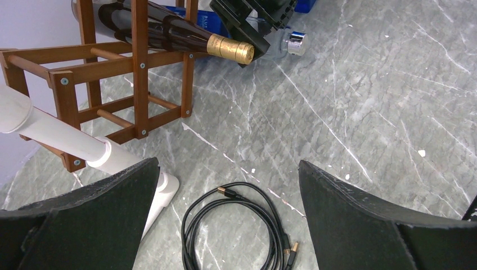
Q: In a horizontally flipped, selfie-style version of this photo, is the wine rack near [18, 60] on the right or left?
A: right
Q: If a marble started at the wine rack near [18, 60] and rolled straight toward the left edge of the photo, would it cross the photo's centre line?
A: no
